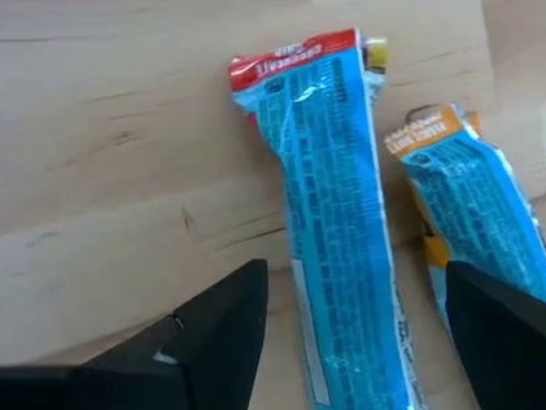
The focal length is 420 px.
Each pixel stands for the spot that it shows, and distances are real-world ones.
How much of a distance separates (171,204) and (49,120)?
0.039m

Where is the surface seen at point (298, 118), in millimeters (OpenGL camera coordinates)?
(6, 21, -102)

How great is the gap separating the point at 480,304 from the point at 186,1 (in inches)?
4.26

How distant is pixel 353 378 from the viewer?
0.113 metres

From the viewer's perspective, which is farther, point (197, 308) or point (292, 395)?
point (292, 395)

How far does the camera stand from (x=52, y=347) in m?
0.125

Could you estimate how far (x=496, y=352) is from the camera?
0.076 m

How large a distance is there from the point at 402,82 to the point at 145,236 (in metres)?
0.090

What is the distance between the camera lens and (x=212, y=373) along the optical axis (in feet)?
0.222

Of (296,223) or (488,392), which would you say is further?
(296,223)

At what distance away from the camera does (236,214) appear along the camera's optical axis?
0.414 ft

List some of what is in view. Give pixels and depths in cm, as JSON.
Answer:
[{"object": "bare wooden table", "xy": [57, 122], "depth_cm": 12.0}]

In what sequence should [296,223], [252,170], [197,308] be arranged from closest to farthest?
[197,308]
[296,223]
[252,170]

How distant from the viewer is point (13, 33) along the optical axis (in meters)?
0.117

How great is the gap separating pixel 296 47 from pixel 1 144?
8.2 cm

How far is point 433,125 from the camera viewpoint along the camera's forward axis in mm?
117

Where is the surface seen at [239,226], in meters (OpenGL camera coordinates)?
(-0.010, -0.006, -0.127)

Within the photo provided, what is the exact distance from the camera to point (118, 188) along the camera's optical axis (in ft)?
0.403
